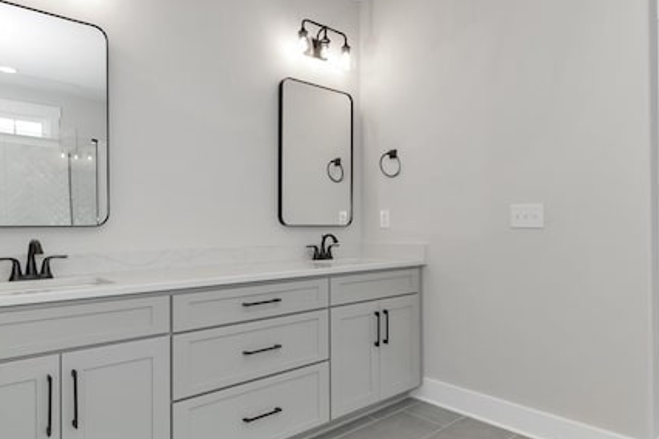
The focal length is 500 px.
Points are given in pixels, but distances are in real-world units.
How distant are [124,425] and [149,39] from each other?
173 centimetres

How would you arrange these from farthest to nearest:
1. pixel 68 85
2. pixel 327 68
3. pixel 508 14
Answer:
pixel 327 68 > pixel 508 14 > pixel 68 85

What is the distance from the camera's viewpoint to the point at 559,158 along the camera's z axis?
2444mm

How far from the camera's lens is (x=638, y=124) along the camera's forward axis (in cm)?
218

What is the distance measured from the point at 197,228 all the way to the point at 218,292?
0.63 metres

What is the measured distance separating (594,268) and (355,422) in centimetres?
144

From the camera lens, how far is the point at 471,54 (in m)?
2.80

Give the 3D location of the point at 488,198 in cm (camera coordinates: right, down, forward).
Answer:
(86, -11, 272)

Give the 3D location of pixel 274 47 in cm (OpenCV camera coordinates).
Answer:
(-33, -102, 292)

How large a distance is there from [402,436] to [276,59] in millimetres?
2190

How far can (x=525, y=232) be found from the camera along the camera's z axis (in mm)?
2572

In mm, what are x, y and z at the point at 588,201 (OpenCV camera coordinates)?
(1205, -84, 2344)

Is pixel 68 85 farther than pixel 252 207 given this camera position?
No

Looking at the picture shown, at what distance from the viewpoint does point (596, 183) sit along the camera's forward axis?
232 centimetres

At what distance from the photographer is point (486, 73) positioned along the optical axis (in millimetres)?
2725

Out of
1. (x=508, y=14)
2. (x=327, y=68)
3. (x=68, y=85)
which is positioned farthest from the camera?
(x=327, y=68)

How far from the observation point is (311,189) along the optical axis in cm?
308

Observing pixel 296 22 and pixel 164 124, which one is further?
pixel 296 22

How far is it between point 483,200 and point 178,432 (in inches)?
74.3

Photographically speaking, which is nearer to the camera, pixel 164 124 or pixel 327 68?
pixel 164 124

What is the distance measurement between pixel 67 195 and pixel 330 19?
200 cm

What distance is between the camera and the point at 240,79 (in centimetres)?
274

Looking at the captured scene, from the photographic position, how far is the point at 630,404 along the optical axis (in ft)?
7.25
